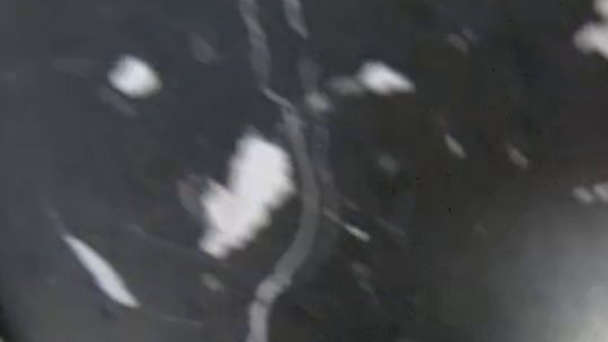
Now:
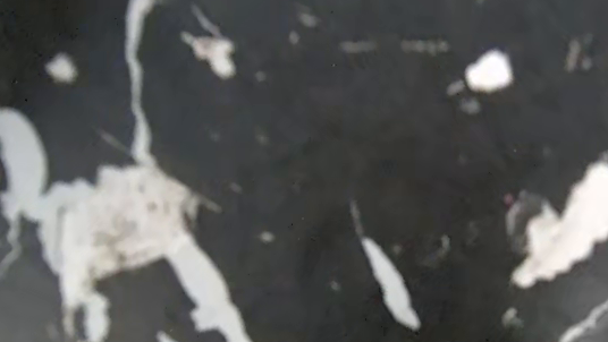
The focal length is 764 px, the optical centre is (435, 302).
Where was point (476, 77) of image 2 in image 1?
[123, 83]
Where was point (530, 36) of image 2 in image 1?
[159, 40]
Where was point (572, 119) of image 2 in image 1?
[214, 104]
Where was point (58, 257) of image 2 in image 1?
out of view
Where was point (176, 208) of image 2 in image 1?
out of view
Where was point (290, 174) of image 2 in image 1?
out of view
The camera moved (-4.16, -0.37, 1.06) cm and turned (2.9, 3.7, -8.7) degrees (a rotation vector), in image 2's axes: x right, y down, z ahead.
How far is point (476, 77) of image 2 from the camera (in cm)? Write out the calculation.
Match in image 1: (123, 83)
Lens distortion: small, but non-square pixels can throw off triangulation
Depth ≈ 7.6 cm
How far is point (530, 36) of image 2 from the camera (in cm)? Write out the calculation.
Match in image 1: (159, 40)
Lens distortion: small, but non-square pixels can throw off triangulation
Depth ≈ 7.5 cm
